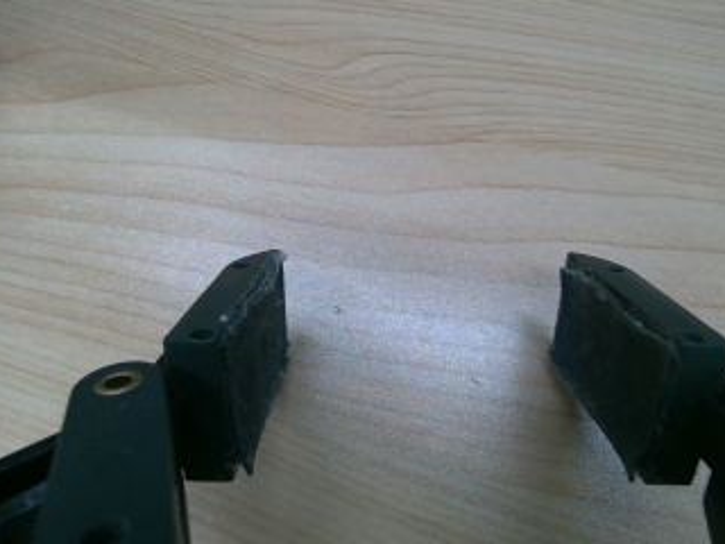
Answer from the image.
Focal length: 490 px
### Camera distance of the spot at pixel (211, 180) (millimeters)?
131

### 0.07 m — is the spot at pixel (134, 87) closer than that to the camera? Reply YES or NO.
NO

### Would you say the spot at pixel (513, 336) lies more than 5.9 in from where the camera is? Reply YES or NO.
NO

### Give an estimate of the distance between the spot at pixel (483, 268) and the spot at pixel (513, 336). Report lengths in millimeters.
18

